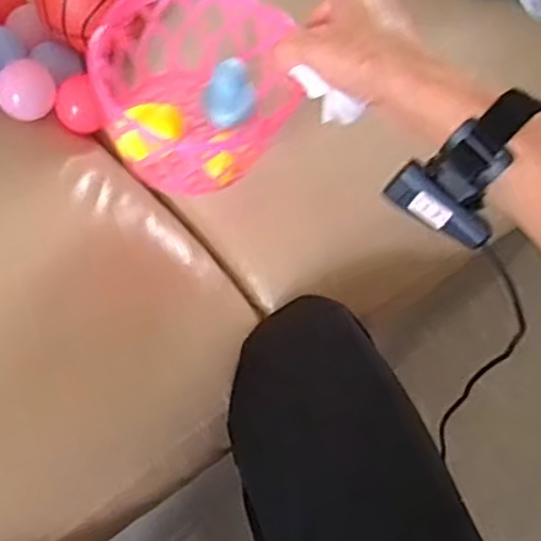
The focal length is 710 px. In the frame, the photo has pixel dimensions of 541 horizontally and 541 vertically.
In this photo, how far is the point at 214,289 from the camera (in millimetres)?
607

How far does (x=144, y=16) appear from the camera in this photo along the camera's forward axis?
543 mm

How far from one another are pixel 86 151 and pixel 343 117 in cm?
26.1

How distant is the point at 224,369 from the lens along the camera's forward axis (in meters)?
0.59

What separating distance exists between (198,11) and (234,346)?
271 mm

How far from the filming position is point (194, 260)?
0.61 m

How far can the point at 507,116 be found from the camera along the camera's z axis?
1.398 ft

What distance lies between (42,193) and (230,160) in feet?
0.66

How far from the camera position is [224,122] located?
0.56m

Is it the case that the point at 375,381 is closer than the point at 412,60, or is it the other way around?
the point at 412,60

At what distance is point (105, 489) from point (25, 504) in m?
0.06

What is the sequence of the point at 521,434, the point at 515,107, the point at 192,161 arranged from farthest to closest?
1. the point at 521,434
2. the point at 192,161
3. the point at 515,107

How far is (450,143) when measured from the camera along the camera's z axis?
1.439 feet

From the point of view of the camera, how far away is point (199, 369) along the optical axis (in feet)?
1.94

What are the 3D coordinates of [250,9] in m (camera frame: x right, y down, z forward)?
(-0.017, -0.199, 0.547)

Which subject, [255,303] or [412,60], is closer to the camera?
[412,60]

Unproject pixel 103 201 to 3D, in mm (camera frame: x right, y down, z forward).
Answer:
(-150, -62, 627)

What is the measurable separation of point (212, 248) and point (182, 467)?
0.19 meters

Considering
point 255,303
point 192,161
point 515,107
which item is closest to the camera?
point 515,107

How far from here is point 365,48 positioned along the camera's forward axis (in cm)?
44.6

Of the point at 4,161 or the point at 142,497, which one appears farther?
the point at 4,161

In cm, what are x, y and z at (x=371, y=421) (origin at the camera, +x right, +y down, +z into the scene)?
(7.6, 11.6, 55.5)

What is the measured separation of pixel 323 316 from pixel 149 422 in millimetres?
166
